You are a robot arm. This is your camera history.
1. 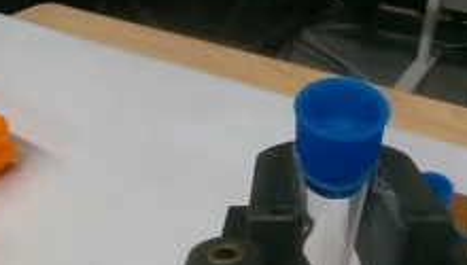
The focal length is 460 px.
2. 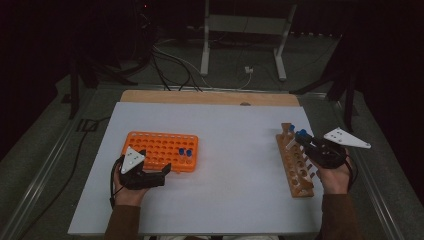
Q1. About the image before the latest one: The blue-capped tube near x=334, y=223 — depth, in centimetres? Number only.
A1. 7.8

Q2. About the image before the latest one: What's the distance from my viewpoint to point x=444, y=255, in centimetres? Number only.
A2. 6.7

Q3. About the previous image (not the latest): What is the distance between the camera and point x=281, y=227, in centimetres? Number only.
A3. 7.4

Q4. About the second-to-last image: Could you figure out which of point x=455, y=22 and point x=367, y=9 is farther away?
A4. point x=455, y=22

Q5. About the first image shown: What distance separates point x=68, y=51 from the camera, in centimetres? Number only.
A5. 56.9

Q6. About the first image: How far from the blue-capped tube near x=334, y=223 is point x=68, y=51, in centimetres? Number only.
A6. 54.4

